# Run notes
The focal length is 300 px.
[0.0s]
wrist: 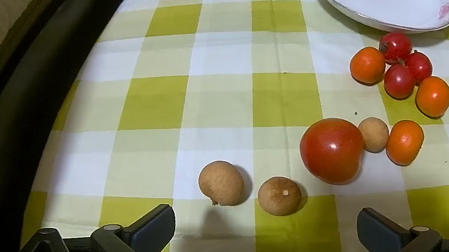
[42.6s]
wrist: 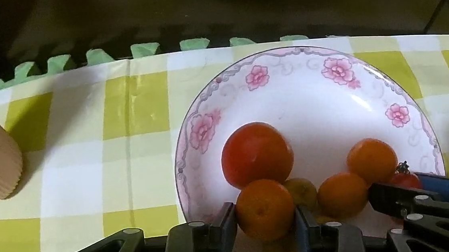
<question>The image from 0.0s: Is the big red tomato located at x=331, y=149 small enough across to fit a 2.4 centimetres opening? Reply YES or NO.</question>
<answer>NO</answer>
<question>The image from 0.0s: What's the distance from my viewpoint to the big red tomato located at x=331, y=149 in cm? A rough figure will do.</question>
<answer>Maybe 18 centimetres.</answer>
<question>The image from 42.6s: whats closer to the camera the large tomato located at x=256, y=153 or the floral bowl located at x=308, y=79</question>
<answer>The closer one is the large tomato.</answer>
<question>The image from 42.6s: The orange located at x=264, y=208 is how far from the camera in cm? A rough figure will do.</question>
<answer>Maybe 14 centimetres.</answer>
